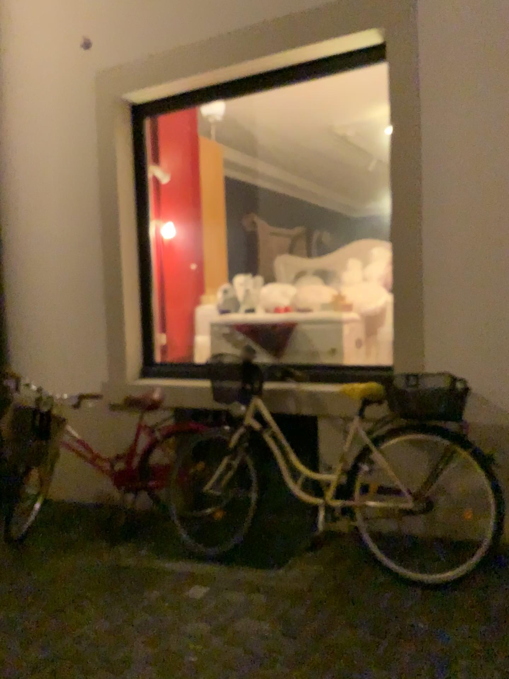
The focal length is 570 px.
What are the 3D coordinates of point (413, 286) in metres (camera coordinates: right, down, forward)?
(0.84, -0.24, 3.00)

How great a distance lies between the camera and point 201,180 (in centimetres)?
432

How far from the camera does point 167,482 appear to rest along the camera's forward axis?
359 cm

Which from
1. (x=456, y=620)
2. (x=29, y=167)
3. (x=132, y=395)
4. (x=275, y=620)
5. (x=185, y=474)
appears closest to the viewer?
(x=456, y=620)

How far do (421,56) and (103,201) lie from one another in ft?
7.28

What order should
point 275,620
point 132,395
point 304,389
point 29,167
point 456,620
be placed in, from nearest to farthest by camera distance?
point 456,620, point 275,620, point 304,389, point 132,395, point 29,167

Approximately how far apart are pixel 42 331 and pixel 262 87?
2361mm

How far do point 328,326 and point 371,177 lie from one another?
913 mm

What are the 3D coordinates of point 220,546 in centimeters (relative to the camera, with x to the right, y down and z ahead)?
(-18, 116, 311)

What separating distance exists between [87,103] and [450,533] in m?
3.54

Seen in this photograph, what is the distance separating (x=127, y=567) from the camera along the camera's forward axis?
120 inches

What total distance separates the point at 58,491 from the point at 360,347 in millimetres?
2430

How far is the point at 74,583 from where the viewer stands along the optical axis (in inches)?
115

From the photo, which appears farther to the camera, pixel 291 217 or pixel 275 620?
pixel 291 217

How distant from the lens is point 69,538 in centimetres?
349

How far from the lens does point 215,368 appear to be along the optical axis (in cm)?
332

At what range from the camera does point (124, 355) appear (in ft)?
13.2

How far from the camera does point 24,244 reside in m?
4.36

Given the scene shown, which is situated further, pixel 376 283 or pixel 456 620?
pixel 376 283

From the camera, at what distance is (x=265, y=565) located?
9.63 feet

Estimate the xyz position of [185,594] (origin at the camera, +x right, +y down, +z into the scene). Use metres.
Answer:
(-0.32, 1.24, 2.71)

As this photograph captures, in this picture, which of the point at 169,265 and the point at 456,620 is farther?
the point at 169,265

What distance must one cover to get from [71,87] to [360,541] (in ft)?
11.5
